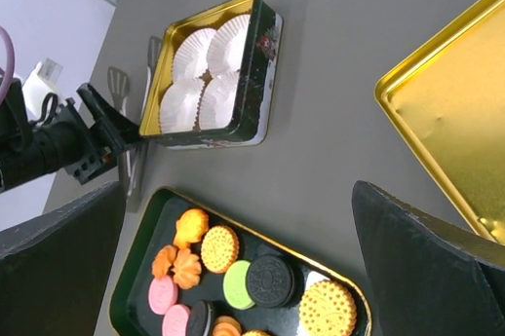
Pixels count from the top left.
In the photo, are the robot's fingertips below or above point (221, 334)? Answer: above
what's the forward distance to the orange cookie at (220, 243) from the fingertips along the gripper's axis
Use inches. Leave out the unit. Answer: 3.5
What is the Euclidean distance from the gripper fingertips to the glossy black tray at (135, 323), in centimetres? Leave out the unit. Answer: 39.6
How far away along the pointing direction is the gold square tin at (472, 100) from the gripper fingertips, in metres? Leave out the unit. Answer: 0.128
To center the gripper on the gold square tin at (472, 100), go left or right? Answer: right
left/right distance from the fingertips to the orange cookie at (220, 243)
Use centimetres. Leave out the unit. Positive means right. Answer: -2.4
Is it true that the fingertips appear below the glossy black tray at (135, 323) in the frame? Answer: no
